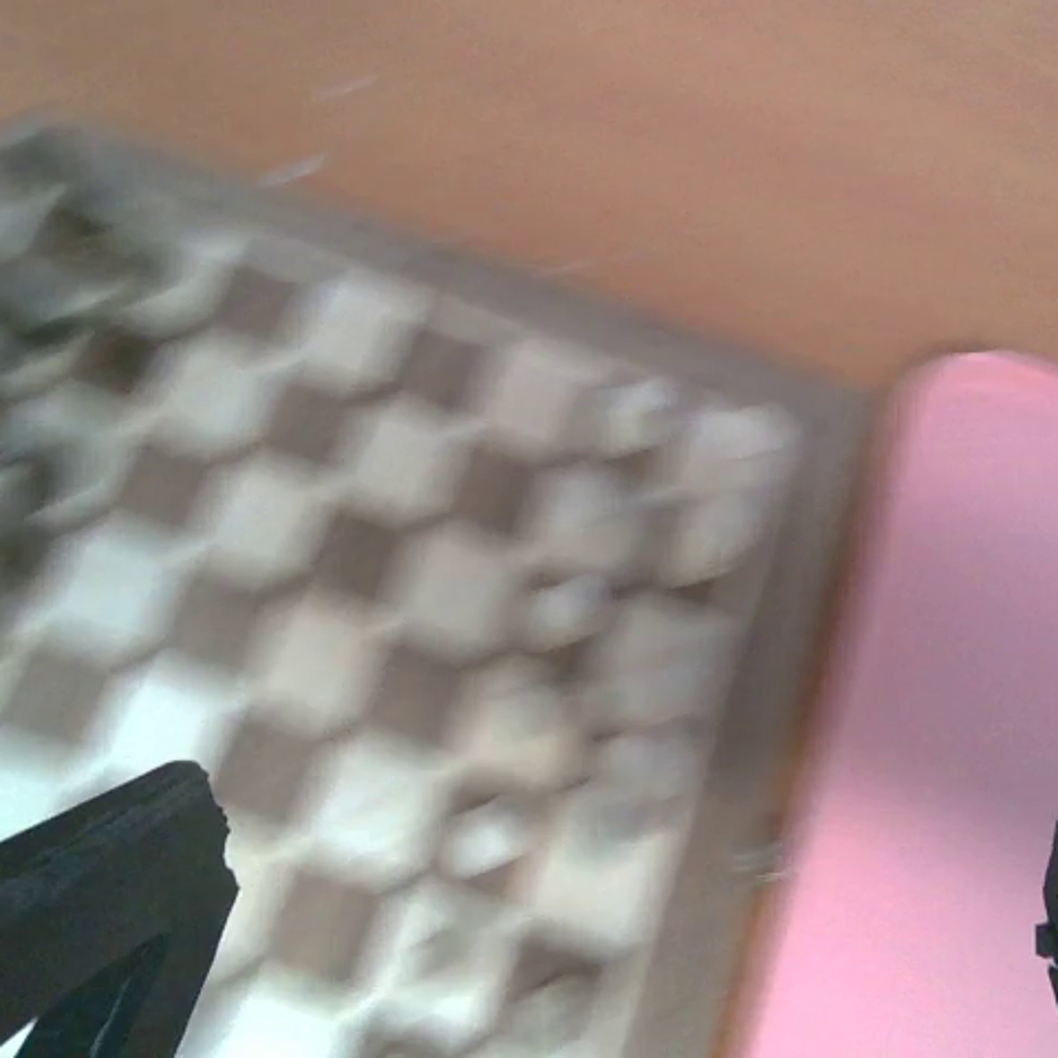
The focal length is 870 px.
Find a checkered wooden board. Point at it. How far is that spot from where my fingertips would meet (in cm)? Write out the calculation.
Where the fingertips would meet: pixel (643, 833), depth ≈ 9.5 cm
Checkered wooden board: pixel (307, 545), depth ≈ 24.1 cm
Ahead = object depth − fingertip depth = 24.1 − 9.5 = 14.6 cm
Right of the fingertips ≈ -9.2 cm
Down from the fingertips ≈ -2.9 cm
Straight-line distance = √(ahead² + right² + down²) = √(14.6² + (-9.2)² + (-2.9)²) = 17.5 cm
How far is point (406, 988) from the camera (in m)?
0.216
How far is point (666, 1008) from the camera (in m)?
0.224
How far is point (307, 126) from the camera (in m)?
0.306
